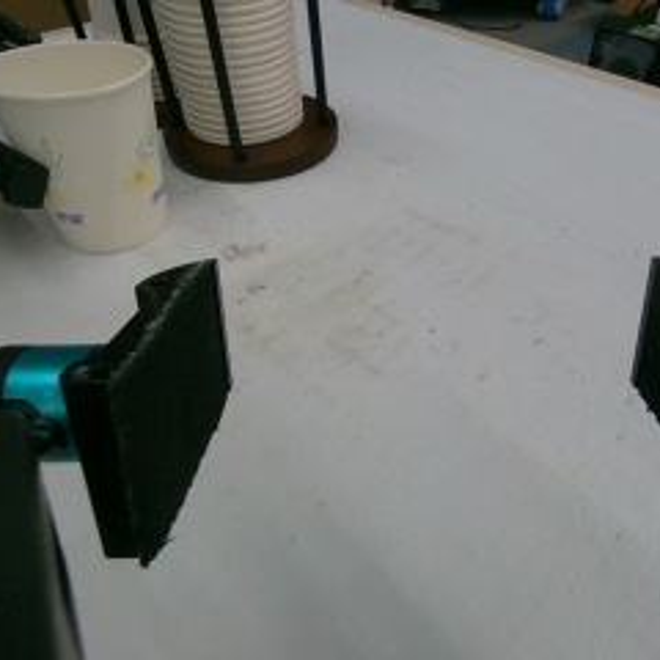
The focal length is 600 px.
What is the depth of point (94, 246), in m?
0.289
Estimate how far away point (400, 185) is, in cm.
34.1
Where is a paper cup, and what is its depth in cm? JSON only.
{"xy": [56, 119], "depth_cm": 24.5}
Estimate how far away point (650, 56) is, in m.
1.420
